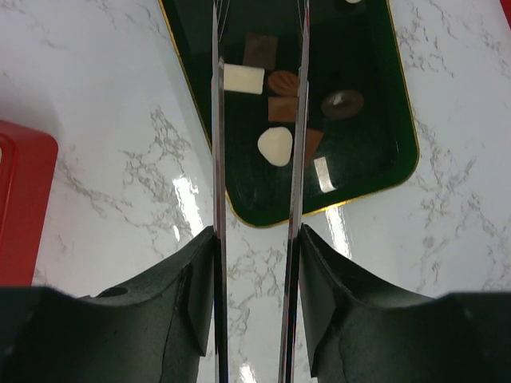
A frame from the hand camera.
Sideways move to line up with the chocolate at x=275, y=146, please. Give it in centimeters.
right 1.6cm
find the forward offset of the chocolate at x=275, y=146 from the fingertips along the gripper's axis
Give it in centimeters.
12.9cm
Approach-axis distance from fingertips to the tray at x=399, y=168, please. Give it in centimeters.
12.8cm
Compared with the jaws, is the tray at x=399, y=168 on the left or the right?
right
